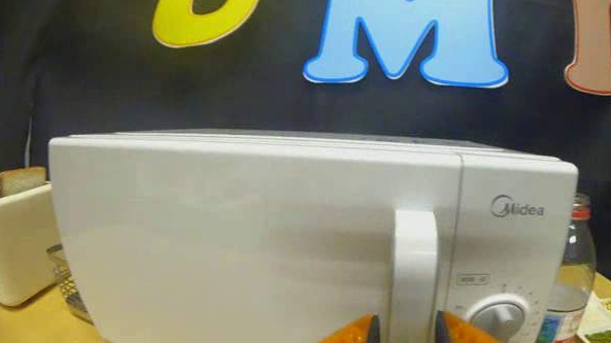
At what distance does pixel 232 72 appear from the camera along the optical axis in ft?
2.008

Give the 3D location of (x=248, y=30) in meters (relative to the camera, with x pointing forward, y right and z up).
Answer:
(0.597, -0.127, 0.305)

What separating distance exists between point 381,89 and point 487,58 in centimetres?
19.7

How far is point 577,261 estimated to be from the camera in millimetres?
181

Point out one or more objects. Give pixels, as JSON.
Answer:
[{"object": "closed microwave", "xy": [256, 254]}]

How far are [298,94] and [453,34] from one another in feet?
0.972

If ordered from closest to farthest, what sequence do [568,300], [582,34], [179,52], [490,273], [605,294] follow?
[490,273] < [568,300] < [605,294] < [582,34] < [179,52]

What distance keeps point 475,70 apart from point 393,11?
0.190 meters

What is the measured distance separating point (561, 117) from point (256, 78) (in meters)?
0.564

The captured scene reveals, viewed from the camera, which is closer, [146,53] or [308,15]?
[308,15]

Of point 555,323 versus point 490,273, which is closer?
point 490,273

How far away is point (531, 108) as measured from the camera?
18.95 inches

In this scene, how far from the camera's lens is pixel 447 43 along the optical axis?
50.3 cm

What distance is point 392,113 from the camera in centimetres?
54.3

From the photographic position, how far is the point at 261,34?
59.2 centimetres

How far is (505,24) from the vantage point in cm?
47.2

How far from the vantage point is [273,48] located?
587 mm

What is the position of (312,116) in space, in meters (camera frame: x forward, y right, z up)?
(0.580, 0.010, 0.107)
